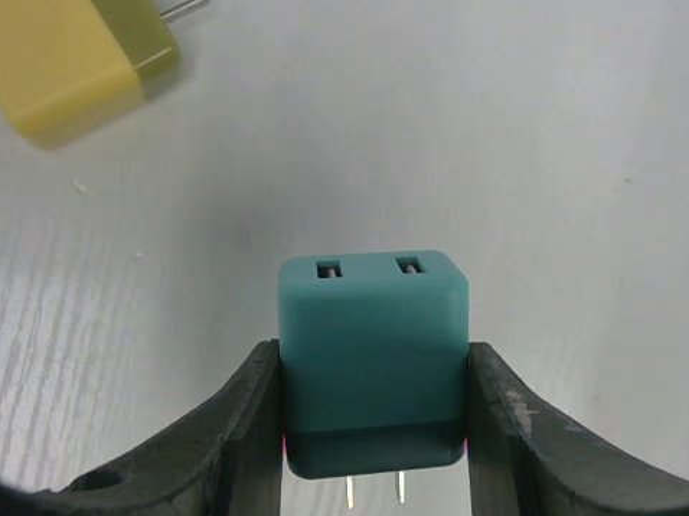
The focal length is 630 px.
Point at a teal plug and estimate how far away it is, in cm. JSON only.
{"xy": [374, 320], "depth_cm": 12.6}
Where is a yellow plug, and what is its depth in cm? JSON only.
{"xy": [49, 39], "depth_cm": 14.5}
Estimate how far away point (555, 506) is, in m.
0.072
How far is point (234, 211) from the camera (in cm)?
18.6
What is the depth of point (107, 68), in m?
0.150
